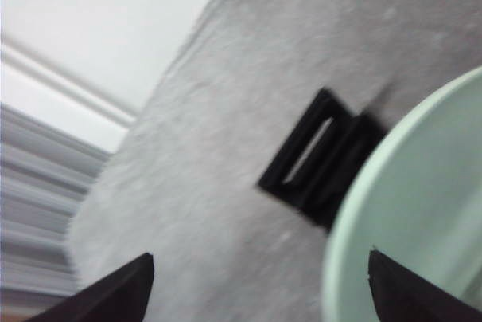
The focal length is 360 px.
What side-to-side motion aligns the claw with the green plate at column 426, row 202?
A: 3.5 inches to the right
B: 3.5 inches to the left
A
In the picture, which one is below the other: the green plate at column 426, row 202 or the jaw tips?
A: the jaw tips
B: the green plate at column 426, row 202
A
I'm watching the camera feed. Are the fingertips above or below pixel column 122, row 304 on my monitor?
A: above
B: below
A
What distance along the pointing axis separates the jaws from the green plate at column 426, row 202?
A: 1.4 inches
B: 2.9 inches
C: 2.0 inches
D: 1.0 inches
B
